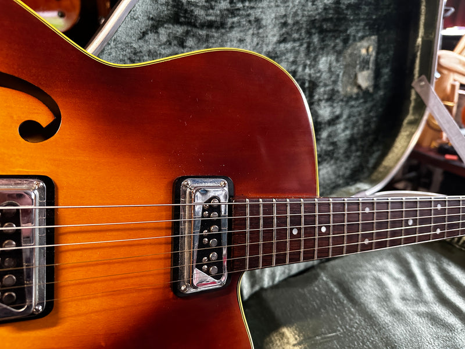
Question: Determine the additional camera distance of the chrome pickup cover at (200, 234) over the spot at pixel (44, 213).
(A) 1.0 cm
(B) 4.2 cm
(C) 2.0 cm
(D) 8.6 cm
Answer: B

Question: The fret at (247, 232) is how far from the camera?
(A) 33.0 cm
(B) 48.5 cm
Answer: A

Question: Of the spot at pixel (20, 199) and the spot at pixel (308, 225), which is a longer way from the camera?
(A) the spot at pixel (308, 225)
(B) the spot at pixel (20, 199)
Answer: A

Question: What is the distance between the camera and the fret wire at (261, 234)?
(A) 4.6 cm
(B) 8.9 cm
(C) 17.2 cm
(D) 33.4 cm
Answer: D

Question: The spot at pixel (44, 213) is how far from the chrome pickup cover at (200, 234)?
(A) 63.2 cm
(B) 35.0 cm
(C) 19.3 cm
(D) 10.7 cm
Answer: D

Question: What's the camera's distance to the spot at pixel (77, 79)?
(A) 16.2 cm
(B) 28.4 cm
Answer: B

